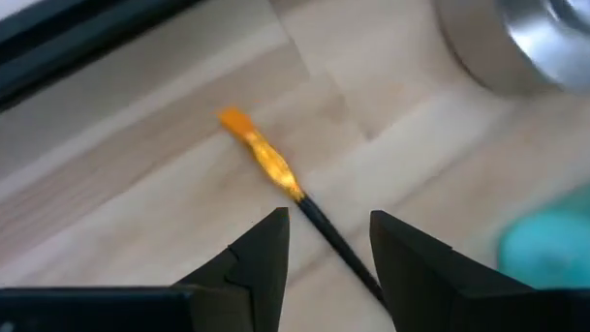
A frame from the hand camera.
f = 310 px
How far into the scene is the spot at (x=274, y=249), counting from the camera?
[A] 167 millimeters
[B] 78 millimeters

[B]

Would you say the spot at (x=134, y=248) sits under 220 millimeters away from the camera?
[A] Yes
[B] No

[A]

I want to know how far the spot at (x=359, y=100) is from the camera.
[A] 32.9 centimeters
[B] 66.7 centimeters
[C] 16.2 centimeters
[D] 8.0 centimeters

[C]

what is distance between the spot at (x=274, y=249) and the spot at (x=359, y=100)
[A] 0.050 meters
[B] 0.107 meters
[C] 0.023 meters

[B]

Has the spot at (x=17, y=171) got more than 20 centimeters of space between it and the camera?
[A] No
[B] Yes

[A]

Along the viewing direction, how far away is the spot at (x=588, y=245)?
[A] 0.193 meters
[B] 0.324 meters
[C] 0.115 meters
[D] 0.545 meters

[A]

